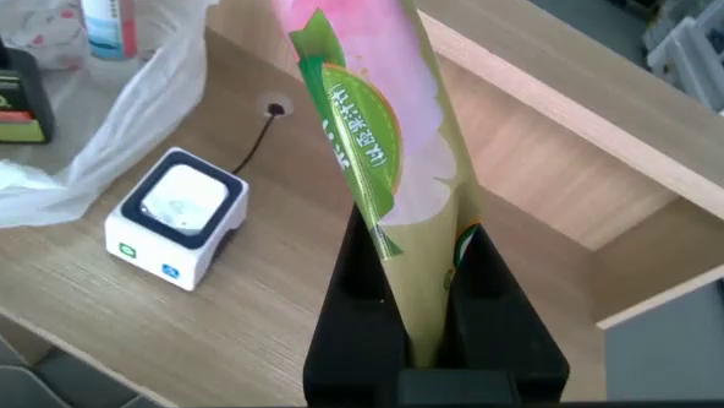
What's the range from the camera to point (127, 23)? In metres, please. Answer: 0.472 metres
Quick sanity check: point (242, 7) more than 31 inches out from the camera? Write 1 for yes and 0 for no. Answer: 0
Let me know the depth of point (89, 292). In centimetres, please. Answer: 37.8 centimetres
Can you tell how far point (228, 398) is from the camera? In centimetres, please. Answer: 36.8 centimetres
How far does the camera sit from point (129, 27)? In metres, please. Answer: 0.475 metres
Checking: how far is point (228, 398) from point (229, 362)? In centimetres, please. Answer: 3.2 centimetres
